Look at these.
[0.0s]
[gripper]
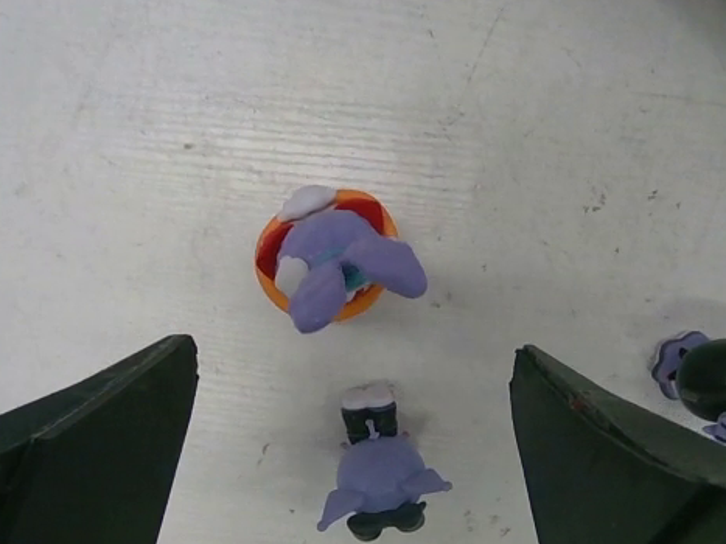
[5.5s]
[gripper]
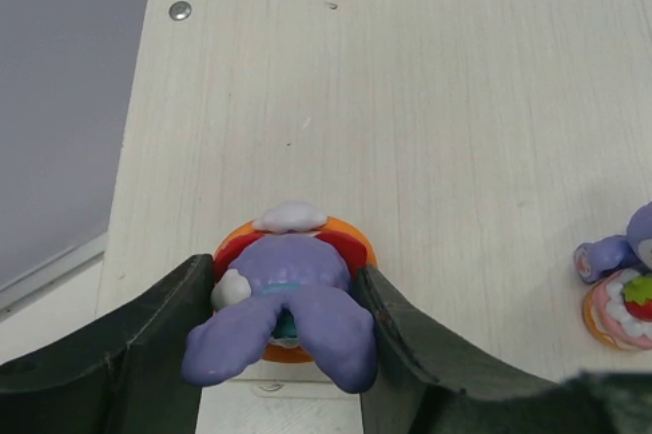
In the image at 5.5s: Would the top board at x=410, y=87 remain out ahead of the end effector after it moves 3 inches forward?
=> yep
